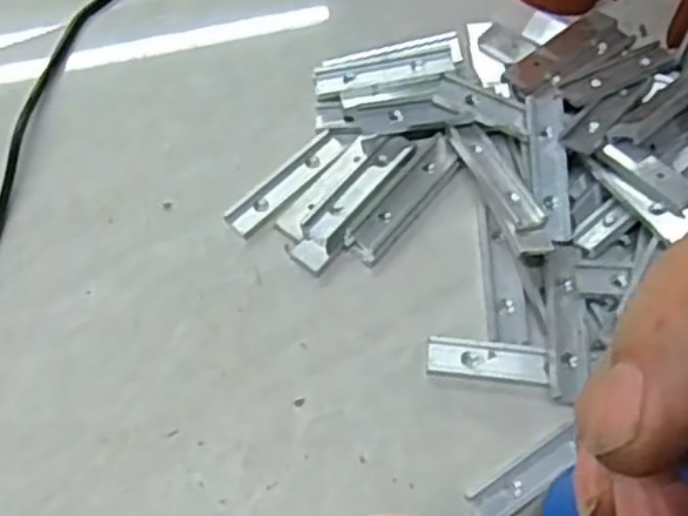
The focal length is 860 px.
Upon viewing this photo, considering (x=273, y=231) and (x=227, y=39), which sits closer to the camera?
(x=273, y=231)

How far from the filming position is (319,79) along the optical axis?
1.611 feet

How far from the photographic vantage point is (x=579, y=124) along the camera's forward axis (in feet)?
1.500

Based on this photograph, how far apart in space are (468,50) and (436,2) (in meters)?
0.050

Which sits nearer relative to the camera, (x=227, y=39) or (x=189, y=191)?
(x=189, y=191)

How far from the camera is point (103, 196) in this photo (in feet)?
1.534

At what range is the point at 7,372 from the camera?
16.56 inches

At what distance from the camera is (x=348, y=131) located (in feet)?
1.586

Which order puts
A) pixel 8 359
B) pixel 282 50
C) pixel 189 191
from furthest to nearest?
1. pixel 282 50
2. pixel 189 191
3. pixel 8 359

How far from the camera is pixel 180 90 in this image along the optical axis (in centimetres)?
50.1

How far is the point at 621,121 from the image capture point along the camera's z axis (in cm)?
45.1

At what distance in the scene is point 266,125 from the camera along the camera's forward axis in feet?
1.613

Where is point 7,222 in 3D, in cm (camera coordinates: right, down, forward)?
(-18.6, -2.0, 45.7)

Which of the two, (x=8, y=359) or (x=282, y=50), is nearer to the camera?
(x=8, y=359)

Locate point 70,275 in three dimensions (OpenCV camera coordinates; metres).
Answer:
(-0.145, 0.009, 0.445)

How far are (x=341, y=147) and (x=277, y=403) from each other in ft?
0.492

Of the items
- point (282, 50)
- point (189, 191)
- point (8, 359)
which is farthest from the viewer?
point (282, 50)

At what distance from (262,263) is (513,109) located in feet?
0.532

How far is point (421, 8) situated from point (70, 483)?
13.42 inches

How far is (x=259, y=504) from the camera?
39.6 cm

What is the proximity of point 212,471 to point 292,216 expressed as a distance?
137 mm

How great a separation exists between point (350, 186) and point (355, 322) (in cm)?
7.6

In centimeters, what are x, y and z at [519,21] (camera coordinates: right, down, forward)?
(10.5, -14.4, 51.5)
